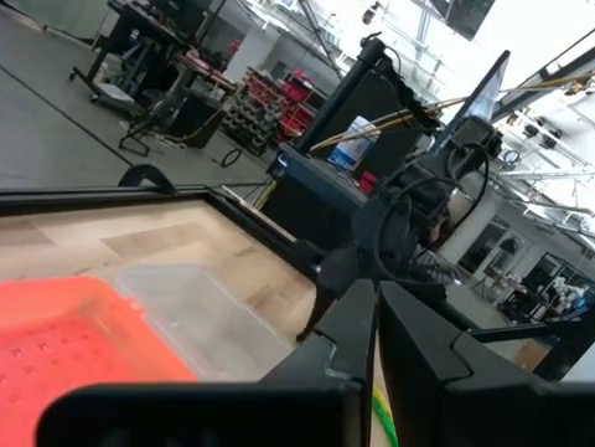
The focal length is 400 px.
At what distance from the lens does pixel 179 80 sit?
3.782m

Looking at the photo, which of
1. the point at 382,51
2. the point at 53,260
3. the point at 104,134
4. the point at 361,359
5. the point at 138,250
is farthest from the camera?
the point at 104,134

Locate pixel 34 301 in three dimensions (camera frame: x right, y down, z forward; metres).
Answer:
(-0.191, 0.057, 0.311)

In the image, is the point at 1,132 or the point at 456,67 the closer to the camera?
the point at 1,132

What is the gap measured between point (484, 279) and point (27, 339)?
4.337 m

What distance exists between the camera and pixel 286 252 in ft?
2.601

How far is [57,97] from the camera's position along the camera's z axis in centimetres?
342.2

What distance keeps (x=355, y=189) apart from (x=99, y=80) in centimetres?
351.7

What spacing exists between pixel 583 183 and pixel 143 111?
4.543m

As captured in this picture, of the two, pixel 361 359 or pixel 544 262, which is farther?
pixel 544 262

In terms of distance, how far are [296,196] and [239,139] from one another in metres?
3.484

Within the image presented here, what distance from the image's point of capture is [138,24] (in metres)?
3.615

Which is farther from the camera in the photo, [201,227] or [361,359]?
[201,227]

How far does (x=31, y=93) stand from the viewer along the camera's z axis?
323.7 centimetres

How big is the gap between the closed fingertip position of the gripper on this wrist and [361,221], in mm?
363

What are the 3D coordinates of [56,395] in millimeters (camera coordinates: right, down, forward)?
(-156, 112, 276)

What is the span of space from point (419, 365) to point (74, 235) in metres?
0.467

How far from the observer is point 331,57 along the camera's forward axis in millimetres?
4332

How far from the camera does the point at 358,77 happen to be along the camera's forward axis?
122.6 centimetres

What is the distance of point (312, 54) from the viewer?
4380 millimetres

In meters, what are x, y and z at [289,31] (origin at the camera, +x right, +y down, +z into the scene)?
(-0.079, -2.092, 4.423)

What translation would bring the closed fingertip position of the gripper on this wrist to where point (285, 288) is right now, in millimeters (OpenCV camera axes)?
(-39, 86, 555)

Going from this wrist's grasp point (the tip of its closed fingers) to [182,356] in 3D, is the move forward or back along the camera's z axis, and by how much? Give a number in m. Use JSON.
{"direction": "forward", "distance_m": 0.219}

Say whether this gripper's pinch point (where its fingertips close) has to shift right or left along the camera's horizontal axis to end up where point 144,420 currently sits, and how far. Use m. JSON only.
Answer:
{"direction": "left", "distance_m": 0.035}

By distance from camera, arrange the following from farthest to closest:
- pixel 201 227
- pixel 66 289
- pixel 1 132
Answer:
pixel 1 132, pixel 201 227, pixel 66 289

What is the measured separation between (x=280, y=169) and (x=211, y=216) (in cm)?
55.5

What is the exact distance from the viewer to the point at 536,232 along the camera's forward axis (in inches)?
158.85
